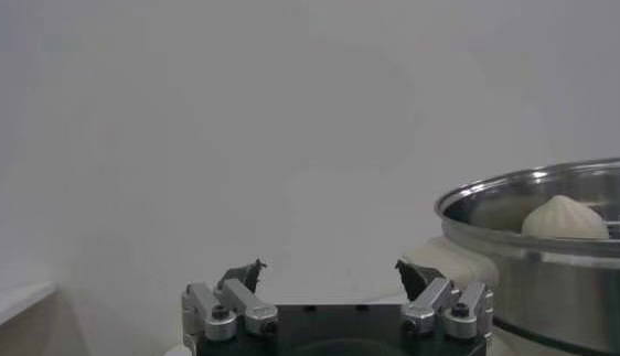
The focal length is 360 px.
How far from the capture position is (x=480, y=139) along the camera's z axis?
66.8cm

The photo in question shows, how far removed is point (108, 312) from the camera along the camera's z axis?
662mm

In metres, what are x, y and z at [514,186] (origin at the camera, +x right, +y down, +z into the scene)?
(0.237, 0.010, 0.417)

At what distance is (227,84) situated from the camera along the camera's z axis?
62.3 cm

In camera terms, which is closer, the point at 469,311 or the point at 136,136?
the point at 469,311

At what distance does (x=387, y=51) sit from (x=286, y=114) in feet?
0.68

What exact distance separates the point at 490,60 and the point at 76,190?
766 mm

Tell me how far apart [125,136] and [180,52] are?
17.1cm

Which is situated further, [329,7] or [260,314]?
[329,7]

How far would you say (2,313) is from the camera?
0.54m

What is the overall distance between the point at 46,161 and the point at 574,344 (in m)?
0.74

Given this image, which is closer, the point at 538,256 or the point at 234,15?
the point at 538,256

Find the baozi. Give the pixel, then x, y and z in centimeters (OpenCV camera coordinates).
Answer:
(564, 218), at (25.6, 4.1, 36.0)

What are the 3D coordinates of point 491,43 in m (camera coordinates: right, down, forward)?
(0.323, -0.239, 0.646)

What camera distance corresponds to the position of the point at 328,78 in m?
0.63

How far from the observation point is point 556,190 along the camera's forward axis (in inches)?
16.21

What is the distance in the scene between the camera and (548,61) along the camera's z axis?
65.8cm

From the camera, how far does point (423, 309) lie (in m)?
0.16
